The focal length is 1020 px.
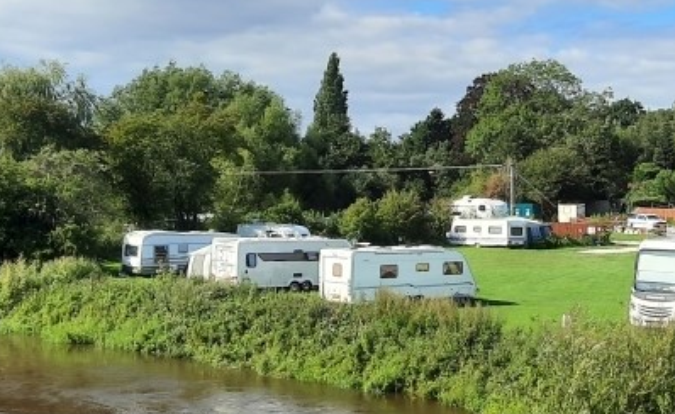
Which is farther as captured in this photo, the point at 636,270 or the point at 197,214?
the point at 197,214

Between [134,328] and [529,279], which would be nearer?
[134,328]

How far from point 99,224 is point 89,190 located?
1.68m

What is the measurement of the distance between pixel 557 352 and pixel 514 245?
1911 inches

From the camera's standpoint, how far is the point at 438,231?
233 feet

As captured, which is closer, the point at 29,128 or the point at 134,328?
the point at 134,328

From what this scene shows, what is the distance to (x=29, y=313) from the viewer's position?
37.5 meters

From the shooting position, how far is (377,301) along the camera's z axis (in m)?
26.9

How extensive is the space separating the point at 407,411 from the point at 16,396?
32.3 ft

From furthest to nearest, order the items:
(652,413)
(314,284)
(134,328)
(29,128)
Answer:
(29,128) > (314,284) > (134,328) > (652,413)

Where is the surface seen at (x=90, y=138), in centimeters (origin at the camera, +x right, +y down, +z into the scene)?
(-1455, -410, 6203)

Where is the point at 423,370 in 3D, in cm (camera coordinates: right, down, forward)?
(203, 386, 2400)

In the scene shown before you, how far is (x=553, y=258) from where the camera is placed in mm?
58626

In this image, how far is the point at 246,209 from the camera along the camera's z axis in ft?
244

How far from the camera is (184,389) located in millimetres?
26289

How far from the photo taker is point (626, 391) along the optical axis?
18318mm

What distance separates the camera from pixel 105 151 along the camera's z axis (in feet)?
201

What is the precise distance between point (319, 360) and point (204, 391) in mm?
3017

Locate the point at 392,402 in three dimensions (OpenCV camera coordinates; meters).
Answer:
(1.30, 4.55, 23.77)

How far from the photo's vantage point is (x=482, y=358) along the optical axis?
74.9 ft

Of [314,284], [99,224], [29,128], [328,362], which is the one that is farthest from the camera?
[29,128]

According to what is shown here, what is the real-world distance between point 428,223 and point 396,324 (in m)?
45.1

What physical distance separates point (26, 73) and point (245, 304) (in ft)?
124
